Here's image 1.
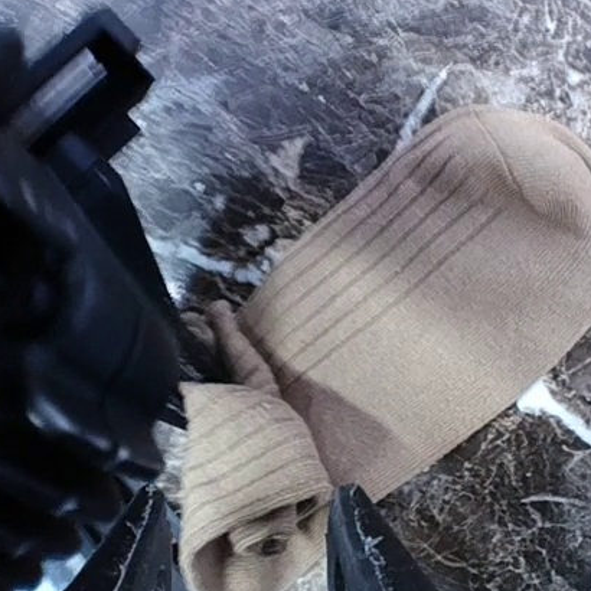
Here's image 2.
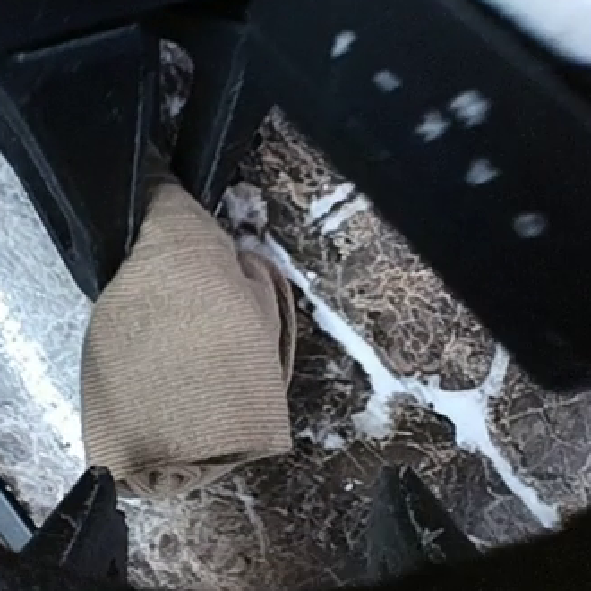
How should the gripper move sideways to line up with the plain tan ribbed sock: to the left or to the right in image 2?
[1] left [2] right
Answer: [1] left
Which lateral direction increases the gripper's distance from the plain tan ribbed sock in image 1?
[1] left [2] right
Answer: [1] left
